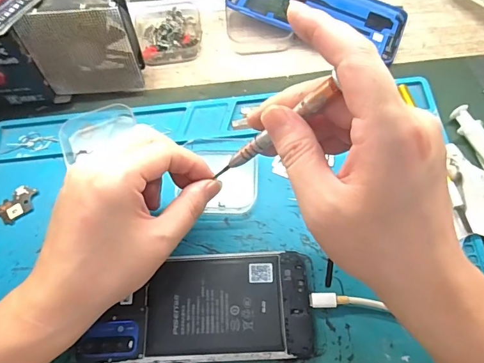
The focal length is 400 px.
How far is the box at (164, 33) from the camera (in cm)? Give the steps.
Endpoints: (135, 31), (202, 31)
Physical span ≈ 6.4 cm
Span in pixels = 202 - 135 = 67 px
Depth = focal length * physical span / span in pixels = 400 * 6.4 / 67 = 38.2 cm
